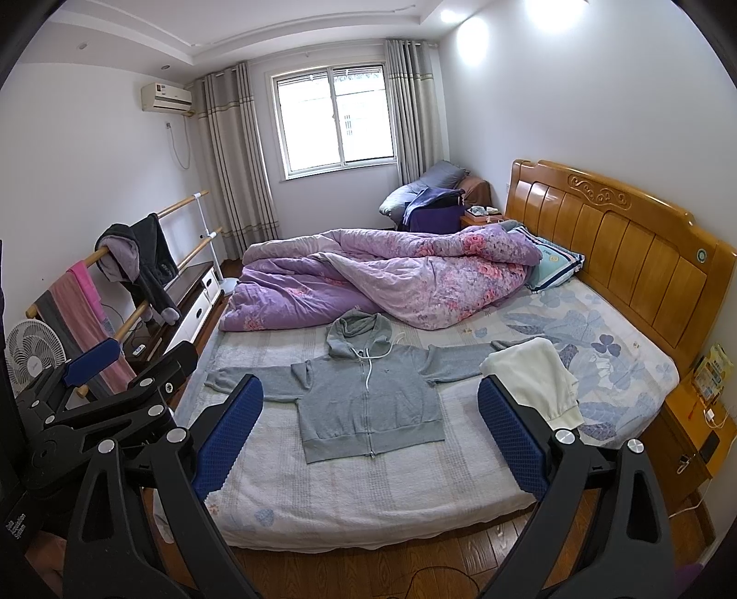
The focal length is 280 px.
- Which one's further back, the bed seen at (359, 497) or the white drawstrings seen at (368, 363)?
= white drawstrings
- How far from the camera would you say the cream folded cloth seen at (534, 382) is? (in feet)
= 2.3
- is the spot at pixel (192, 376) behind the spot at pixel (177, 216) depth-wise
= No.
